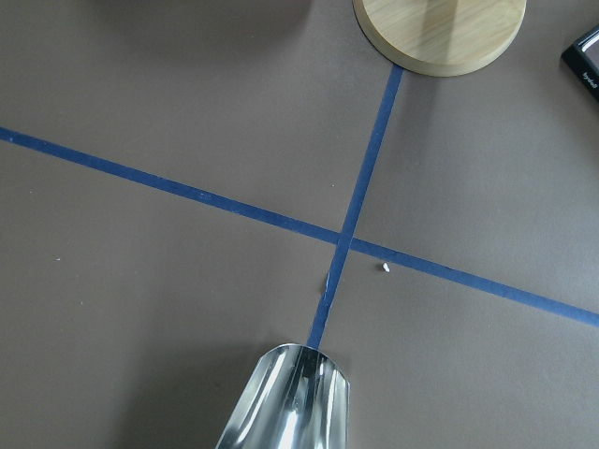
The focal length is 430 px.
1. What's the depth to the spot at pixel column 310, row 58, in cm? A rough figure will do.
37 centimetres
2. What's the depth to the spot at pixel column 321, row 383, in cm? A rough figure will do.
33 centimetres
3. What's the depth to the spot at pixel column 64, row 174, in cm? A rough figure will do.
35 centimetres
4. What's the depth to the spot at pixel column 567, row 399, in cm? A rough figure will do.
34 centimetres
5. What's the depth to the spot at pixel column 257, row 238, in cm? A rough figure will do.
35 centimetres
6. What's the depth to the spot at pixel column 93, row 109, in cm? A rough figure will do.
36 centimetres
